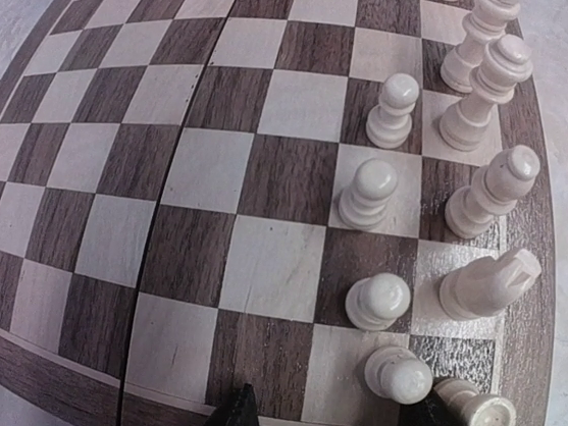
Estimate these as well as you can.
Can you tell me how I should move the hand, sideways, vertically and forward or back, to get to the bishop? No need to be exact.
Right by 43 millimeters / up by 56 millimeters / forward by 21 millimeters
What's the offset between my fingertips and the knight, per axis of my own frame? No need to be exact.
Right by 36 millimeters / up by 40 millimeters / forward by 1 millimeter
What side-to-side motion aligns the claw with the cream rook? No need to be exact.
Right by 34 millimeters
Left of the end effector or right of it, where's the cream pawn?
Right
